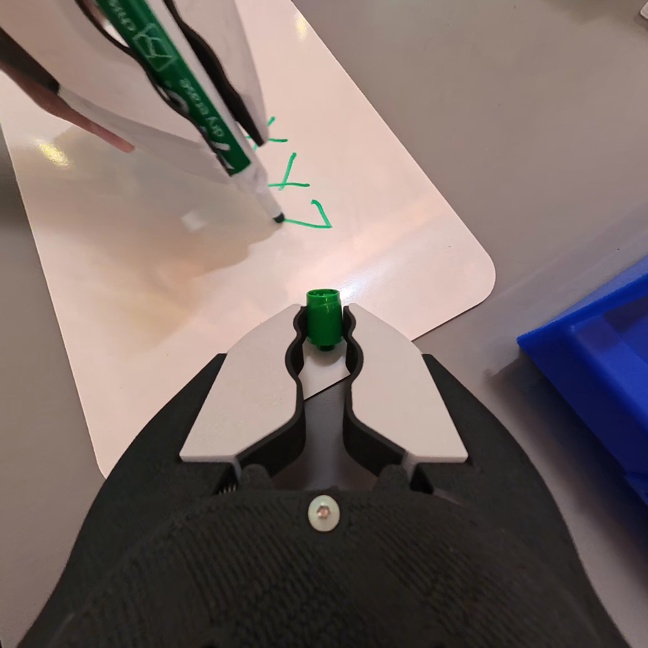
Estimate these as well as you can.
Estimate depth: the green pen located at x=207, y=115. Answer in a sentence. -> From where the picture was taken, the green pen located at x=207, y=115 is about 10.6 centimetres away.
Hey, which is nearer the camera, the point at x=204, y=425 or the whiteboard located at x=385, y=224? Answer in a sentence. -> Between the whiteboard located at x=385, y=224 and the point at x=204, y=425, the nearer to the camera turns out to be the point at x=204, y=425.
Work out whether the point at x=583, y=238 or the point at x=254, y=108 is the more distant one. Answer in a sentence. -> Of the two, the point at x=583, y=238 and the point at x=254, y=108, the farther is the point at x=583, y=238.
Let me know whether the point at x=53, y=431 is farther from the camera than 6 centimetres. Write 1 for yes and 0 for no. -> 1
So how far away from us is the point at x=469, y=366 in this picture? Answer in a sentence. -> Seen from the camera, the point at x=469, y=366 lies at a depth of 14.1 centimetres.
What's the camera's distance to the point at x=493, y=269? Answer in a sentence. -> Measured from the camera, the point at x=493, y=269 is 15.2 centimetres away.
